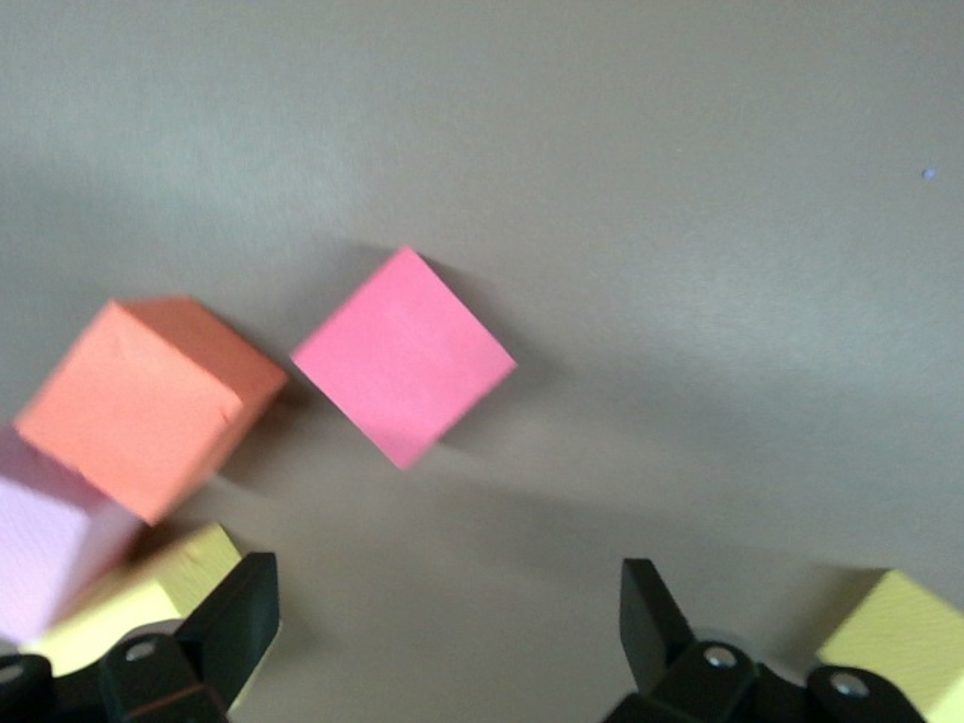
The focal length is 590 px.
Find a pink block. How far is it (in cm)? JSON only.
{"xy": [402, 357], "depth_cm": 21.6}
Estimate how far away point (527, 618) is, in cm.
30.0
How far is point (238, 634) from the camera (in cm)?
12.8
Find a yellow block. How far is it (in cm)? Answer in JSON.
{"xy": [901, 633], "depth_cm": 28.3}
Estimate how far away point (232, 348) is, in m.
0.253
